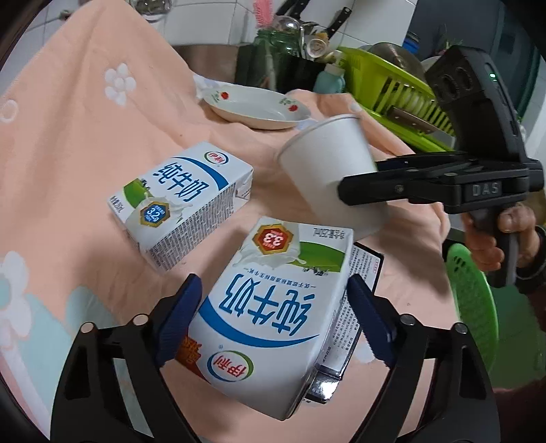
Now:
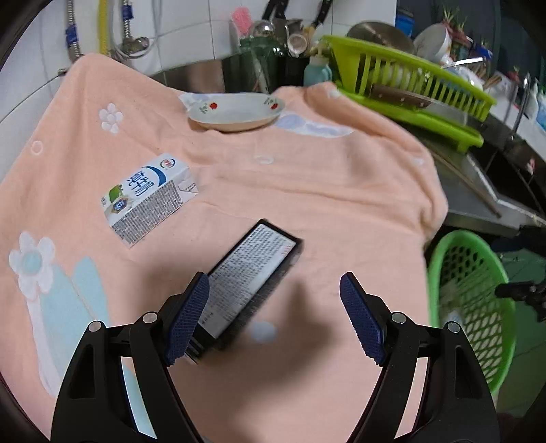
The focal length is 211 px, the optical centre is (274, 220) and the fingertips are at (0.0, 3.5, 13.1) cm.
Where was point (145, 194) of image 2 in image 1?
[200, 200]
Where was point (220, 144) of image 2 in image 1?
[256, 143]
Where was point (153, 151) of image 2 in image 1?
[173, 138]
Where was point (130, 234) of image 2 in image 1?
[171, 257]
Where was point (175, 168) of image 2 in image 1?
[232, 167]
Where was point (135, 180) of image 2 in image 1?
[168, 175]
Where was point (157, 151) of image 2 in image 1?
[178, 138]
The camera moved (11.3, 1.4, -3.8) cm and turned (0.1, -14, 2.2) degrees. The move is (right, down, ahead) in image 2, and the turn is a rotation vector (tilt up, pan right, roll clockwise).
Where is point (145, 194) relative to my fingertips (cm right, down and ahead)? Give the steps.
Match in image 1: (200, 200)
Lens distortion: too large to triangulate
Estimated depth ≈ 18.1 cm
Right of the camera ≈ -12.9 cm
Down from the camera ≈ -2.5 cm
From the fingertips = (right, down, depth) - fingertips = (-12.9, -2.5, 18.1) - (0.0, 3.5, 13.1) = (-12.9, -6.0, 5.0) cm
Between the fingers? no
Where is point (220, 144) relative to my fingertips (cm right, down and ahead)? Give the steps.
Match in image 1: (256, 143)
Lens distortion: small
Without the rotation = (256, 143) rotated by (-0.1, 14, -2.2) degrees = (305, 143)
Shift in x = 305 - 220 = 85 px
Pixels from centre = 305 - 274 = 31 px
Depth = (focal length * move right - pixels from centre * move ahead) / shift = (211 * 11.3 - 31 * (-3.8)) / 85 = (2384.3 - (-117.8)) / 85 = 2502.1 / 85 = 29.4 cm
Right of the camera ≈ -8.2 cm
Down from the camera ≈ -11.3 cm
From the fingertips = (right, down, depth) - fingertips = (-8.2, -11.3, 29.4) - (0.0, 3.5, 13.1) = (-8.2, -14.8, 16.3) cm
Between the fingers? no
